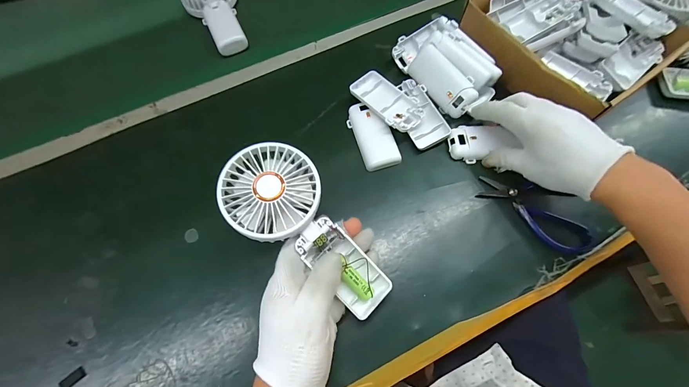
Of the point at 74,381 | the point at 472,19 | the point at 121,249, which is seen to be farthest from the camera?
the point at 472,19

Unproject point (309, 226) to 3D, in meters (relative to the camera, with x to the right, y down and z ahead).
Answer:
(-0.032, 0.030, 0.281)

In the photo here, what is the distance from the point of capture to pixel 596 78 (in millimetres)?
365

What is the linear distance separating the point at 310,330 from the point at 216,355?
13.5 cm

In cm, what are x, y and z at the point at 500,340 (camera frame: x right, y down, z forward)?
(19.3, 18.3, 38.2)

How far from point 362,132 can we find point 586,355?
1.07 metres

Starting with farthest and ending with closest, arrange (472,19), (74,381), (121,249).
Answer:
(472,19) > (121,249) > (74,381)

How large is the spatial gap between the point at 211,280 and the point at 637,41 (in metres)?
0.59

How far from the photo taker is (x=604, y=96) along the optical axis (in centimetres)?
35.8

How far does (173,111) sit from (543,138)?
1.450ft

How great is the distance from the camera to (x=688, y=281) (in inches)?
9.98

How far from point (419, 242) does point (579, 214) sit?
0.18 meters

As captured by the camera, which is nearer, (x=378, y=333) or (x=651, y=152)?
(x=378, y=333)

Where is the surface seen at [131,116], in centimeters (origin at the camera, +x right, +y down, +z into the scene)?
(-29.1, -10.5, 42.2)

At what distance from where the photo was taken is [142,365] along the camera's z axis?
0.30 metres

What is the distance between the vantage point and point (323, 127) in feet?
1.31

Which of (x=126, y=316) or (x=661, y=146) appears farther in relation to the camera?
(x=661, y=146)

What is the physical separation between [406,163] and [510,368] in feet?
0.89

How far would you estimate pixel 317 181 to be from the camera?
280 mm

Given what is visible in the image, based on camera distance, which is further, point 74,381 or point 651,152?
point 651,152

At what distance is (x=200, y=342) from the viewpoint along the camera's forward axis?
0.31m

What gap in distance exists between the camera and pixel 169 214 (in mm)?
375

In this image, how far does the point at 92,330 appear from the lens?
1.037 ft
